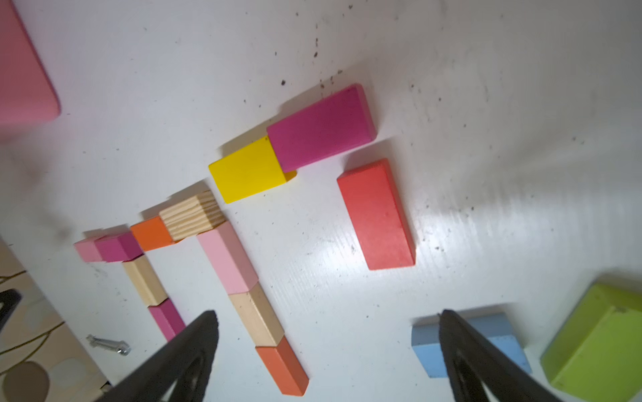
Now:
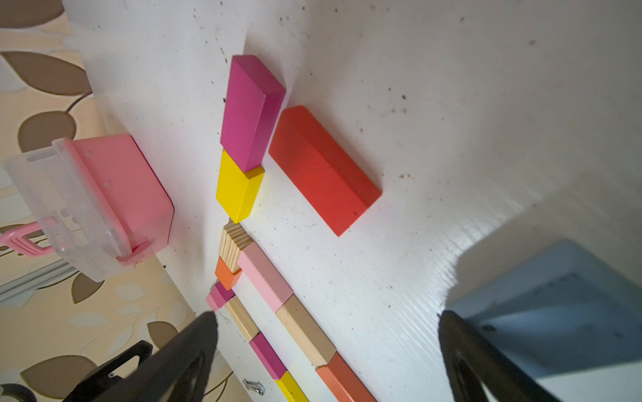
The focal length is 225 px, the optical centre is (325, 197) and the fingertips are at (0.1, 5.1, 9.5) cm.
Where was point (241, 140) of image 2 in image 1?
[307, 151]
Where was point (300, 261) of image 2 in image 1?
[289, 260]
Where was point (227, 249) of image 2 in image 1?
[185, 217]
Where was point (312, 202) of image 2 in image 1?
[357, 230]
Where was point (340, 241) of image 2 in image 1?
[361, 268]
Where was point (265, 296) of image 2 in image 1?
[223, 277]
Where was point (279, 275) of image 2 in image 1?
[248, 262]
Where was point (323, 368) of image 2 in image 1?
[269, 349]
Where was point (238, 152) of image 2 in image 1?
[290, 155]
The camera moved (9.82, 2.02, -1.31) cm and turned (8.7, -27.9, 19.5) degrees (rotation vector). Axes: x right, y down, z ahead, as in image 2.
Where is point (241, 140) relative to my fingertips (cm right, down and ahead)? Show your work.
Same point in image 1: (307, 151)
Lens distortion: small
Without the rotation = (307, 151) rotated by (-8.7, 27.9, -19.5) degrees = (409, 173)
Shift in x = 409 − 241 = 168 px
Pixels from centre = 409 − 325 = 84 px
Depth = (focal length × move right − pixels from centre × move ahead) ÷ shift = (225 × 9.82 − 84 × (-1.31)) ÷ 168 = (2209.5 − (-110.04)) ÷ 168 = 2319.54 ÷ 168 = 13.8 cm
Right of the camera ≈ -5.1 cm
Down from the camera ≈ -3.2 cm
Offset = (right, down, depth) − fingertips = (-5.1, -3.2, 13.8) − (0.1, 5.1, 9.5) = (-5.2, -8.3, 4.3) cm
If I closed now, would that point be between the fingertips? no
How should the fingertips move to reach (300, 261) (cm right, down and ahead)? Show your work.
Same point in image 1: (289, 260)
Lens distortion: small
Without the rotation = (289, 260) rotated by (-8.7, 27.9, -19.5) degrees = (435, 294)
Shift in x = 435 − 300 = 135 px
Pixels from centre = 435 − 325 = 110 px
Depth = (focal length × move right − pixels from centre × move ahead) ÷ shift = (225 × 9.82 − 110 × (-1.31)) ÷ 135 = (2209.5 − (-144.1)) ÷ 135 = 2353.6 ÷ 135 = 17.4 cm
Right of the camera ≈ -2.0 cm
Down from the camera ≈ 4.6 cm
Offset = (right, down, depth) − fingertips = (-2.0, 4.6, 17.4) − (0.1, 5.1, 9.5) = (-2.1, -0.5, 7.9) cm
If I closed now, would that point be between the fingertips? no
